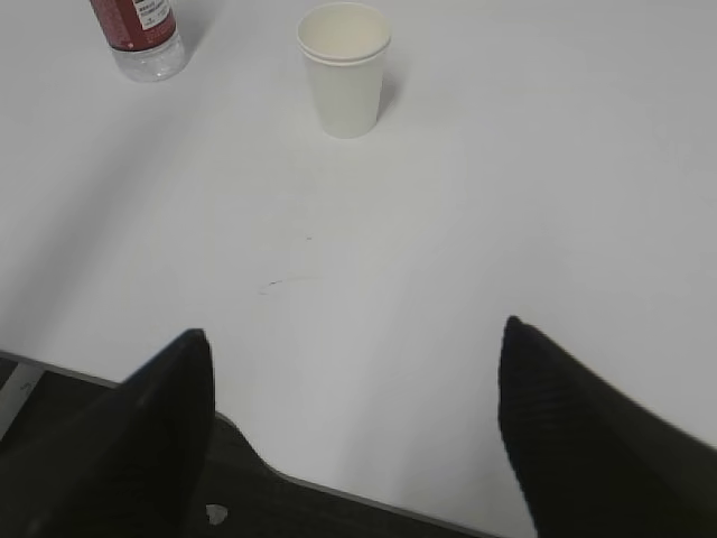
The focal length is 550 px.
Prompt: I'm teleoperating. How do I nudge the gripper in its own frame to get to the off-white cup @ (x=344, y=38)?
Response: Left: 0.002 m, then up: 0.042 m, then forward: 0.390 m

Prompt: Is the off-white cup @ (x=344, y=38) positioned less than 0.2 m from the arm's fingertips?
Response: No

